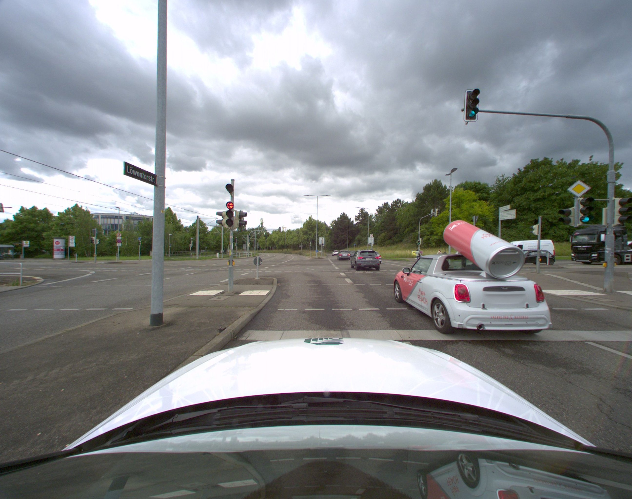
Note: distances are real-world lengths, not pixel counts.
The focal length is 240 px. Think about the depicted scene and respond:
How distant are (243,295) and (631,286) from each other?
14110 mm

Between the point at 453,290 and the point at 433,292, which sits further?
the point at 433,292

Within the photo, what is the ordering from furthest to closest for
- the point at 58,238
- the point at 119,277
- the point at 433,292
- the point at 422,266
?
the point at 58,238 → the point at 119,277 → the point at 422,266 → the point at 433,292

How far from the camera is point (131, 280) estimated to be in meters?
12.6

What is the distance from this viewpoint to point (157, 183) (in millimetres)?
4293

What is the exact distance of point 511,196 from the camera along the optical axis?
46.6 meters

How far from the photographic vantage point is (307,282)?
11.0m

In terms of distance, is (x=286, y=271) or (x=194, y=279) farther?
(x=286, y=271)

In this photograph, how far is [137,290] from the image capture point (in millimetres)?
9128

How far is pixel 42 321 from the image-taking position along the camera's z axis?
5166mm

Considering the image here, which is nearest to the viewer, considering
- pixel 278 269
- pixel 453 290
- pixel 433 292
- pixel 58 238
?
pixel 453 290

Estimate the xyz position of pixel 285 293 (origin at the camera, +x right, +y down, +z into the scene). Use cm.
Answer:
(-120, 155, 809)

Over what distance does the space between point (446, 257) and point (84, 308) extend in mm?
8977

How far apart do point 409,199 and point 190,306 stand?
205 feet

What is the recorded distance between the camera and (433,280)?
182 inches

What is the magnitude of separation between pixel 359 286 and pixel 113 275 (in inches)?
634

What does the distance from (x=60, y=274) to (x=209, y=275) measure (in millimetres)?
10567

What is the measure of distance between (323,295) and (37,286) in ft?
42.8

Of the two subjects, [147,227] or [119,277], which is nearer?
[119,277]

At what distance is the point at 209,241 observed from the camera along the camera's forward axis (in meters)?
72.0

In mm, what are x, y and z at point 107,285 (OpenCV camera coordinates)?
(-9606, 1667, 10693)

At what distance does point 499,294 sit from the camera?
360 cm

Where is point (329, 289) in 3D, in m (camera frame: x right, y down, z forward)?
(0.34, 1.53, 8.83)
